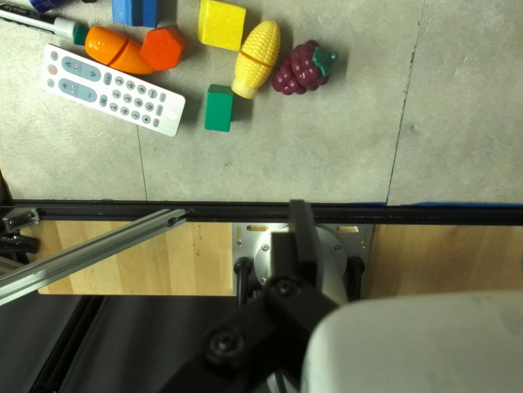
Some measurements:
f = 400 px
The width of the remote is 4.7 cm.
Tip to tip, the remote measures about 14.9 cm.
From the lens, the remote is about 41.7 cm away.
